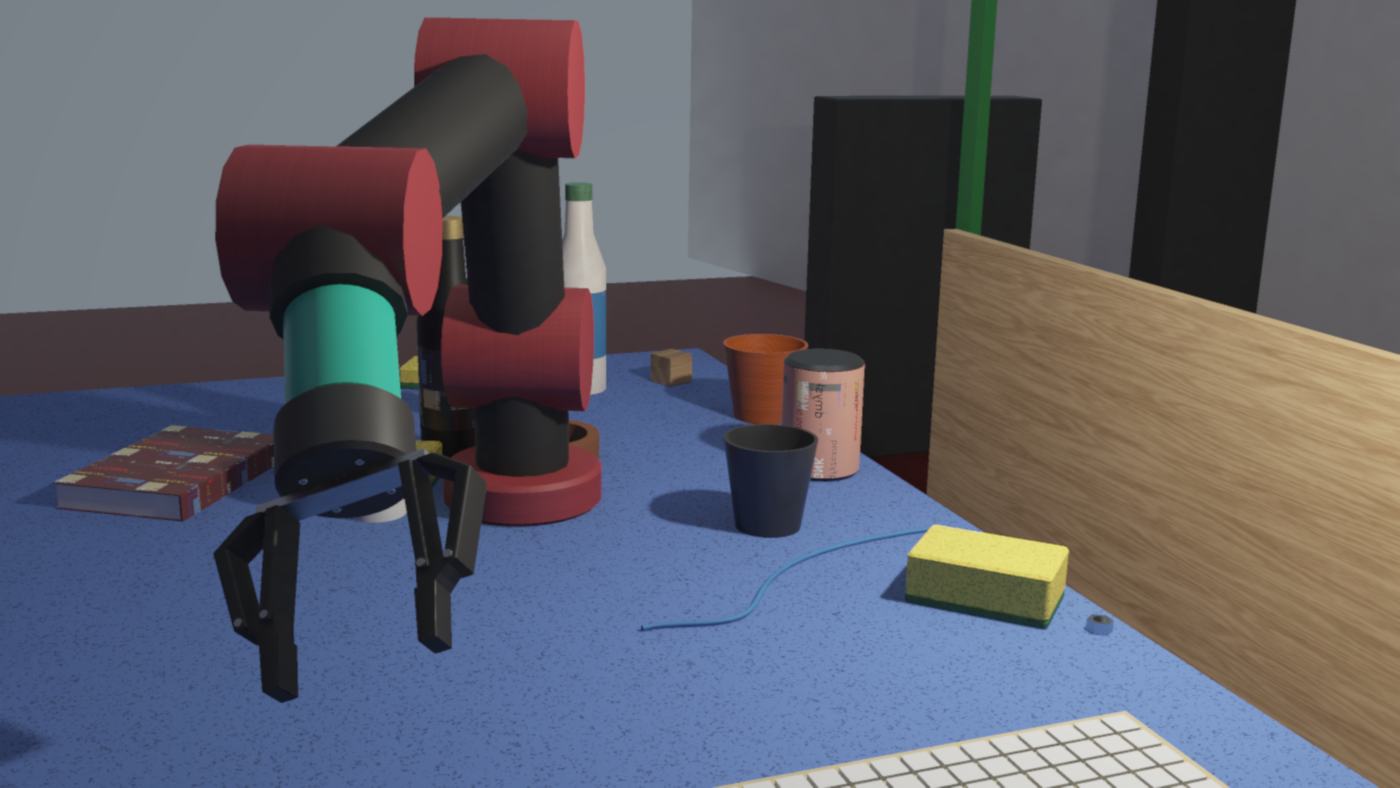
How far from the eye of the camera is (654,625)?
95.6 cm

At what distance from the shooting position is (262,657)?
0.707 m

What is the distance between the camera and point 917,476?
353.2 cm

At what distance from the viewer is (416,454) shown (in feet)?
2.439

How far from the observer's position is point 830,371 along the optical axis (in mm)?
1236

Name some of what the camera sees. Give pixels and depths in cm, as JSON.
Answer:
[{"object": "can", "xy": [826, 407], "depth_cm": 124.5}]

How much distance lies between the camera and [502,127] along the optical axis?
0.976 meters

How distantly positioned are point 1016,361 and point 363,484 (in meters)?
1.133

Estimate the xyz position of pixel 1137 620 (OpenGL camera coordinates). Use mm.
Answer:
(487, -252, -1535)

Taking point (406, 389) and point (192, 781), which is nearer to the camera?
point (192, 781)

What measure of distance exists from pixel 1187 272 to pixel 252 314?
3.768 meters

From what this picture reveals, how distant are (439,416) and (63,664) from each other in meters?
0.437

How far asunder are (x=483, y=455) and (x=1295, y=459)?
753 mm

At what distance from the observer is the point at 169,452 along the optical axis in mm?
1241

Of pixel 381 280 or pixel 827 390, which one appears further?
pixel 827 390

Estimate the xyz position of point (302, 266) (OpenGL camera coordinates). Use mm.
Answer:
(-231, 74, -801)

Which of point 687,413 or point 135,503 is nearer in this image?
point 135,503

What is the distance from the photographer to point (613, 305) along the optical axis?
5.525m
